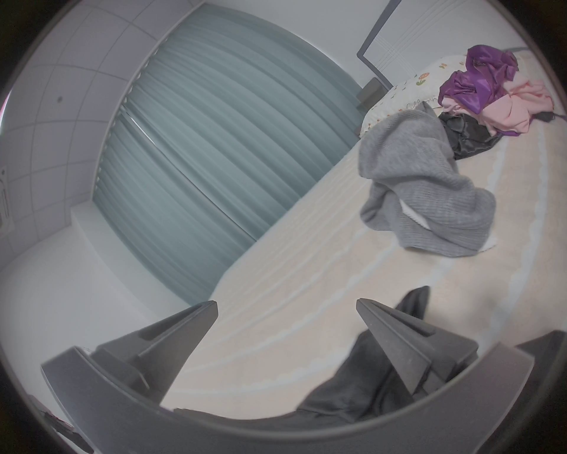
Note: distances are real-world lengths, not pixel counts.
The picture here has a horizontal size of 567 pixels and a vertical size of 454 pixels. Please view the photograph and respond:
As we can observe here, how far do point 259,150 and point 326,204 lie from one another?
95.6 centimetres

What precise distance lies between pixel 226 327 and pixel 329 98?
162.5 cm

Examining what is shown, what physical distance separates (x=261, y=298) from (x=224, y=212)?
3.932 feet

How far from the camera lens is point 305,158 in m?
1.20

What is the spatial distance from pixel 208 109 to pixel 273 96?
23.32 inches

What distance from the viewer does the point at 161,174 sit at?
1294mm

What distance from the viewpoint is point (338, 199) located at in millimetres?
453

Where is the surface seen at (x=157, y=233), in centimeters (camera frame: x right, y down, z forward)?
(-151.3, 7.0, 153.4)

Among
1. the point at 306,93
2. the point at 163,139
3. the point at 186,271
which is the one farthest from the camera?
the point at 186,271

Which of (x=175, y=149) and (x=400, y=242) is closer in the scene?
(x=400, y=242)

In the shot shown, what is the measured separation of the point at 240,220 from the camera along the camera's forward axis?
4.684 feet

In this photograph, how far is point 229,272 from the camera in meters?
1.08

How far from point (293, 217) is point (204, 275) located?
1.52m

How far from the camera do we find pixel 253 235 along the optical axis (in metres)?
1.47

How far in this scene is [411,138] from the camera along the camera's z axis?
0.428ft

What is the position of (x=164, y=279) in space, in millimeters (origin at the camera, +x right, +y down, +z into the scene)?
(-1690, 745, 1792)

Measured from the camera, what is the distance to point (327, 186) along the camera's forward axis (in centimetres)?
67.6

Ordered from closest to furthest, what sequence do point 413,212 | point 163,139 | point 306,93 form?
1. point 413,212
2. point 306,93
3. point 163,139

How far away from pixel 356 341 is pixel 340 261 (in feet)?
0.45

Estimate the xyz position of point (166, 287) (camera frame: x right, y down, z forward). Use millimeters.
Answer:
(-1728, 894, 1854)

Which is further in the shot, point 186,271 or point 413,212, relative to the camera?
point 186,271

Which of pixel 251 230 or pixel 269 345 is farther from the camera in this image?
pixel 251 230

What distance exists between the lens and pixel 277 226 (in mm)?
940
